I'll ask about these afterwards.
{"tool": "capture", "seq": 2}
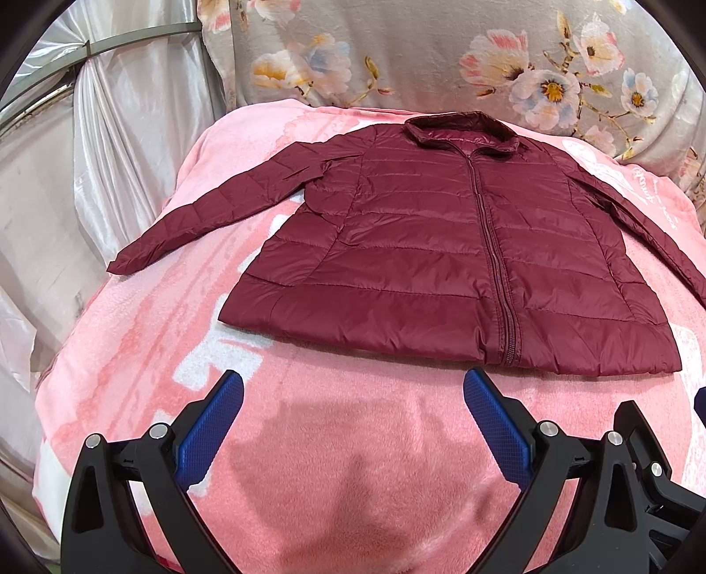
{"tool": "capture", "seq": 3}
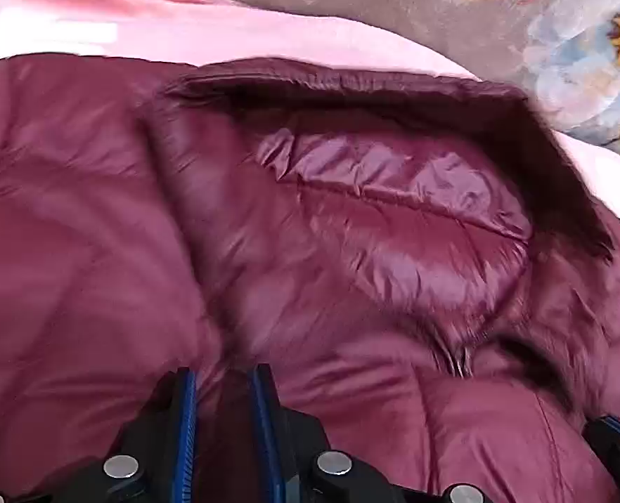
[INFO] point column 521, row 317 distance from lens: 0.184 metres.
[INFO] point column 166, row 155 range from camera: 0.150 metres.
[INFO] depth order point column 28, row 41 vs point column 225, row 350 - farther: Point column 28, row 41.
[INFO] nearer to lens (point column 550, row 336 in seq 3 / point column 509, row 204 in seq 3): Point column 550, row 336 in seq 3.
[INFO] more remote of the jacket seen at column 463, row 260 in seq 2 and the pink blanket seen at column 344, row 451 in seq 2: The jacket.
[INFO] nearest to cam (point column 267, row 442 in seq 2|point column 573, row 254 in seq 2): Point column 267, row 442 in seq 2.
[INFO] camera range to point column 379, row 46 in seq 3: 0.300 metres.
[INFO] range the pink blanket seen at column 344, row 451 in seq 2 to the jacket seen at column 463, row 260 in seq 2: 0.198 metres.
